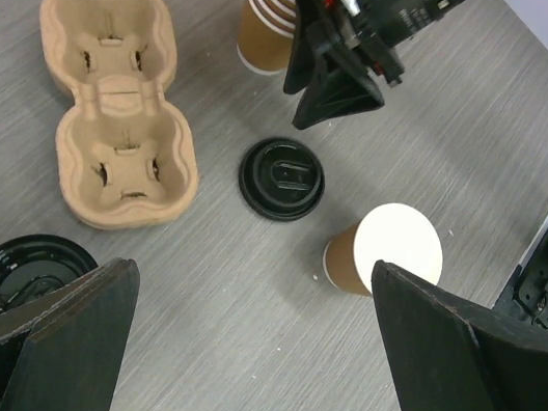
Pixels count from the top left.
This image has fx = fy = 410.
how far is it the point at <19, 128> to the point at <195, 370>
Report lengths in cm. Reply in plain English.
They're about 27.0 centimeters apart.
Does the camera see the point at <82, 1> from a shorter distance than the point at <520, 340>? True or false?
False
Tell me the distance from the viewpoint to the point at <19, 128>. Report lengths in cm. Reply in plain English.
Roughly 36.0 centimeters.
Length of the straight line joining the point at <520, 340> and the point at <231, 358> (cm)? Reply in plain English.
They're about 33.3 centimeters apart.
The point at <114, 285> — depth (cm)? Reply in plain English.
12.3 centimeters, roughly.
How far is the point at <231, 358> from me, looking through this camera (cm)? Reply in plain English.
Looks like 37.5 centimeters.
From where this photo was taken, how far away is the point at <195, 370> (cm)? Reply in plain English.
About 36.2 centimeters.
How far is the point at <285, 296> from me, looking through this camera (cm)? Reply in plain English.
40.5 centimeters from the camera.
